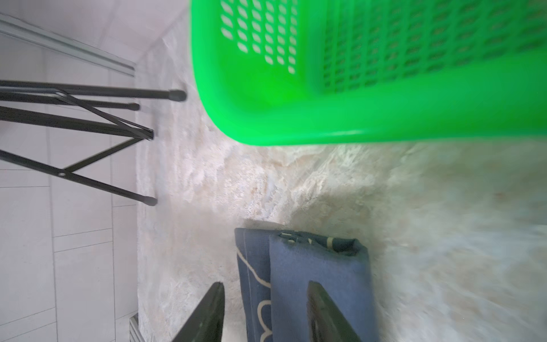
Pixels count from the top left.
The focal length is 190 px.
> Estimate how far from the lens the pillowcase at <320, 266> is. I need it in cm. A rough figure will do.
approx. 15 cm
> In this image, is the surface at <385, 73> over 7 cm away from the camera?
yes
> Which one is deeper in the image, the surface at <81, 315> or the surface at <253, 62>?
the surface at <81, 315>
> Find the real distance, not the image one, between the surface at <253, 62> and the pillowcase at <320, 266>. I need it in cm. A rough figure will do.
approx. 15 cm
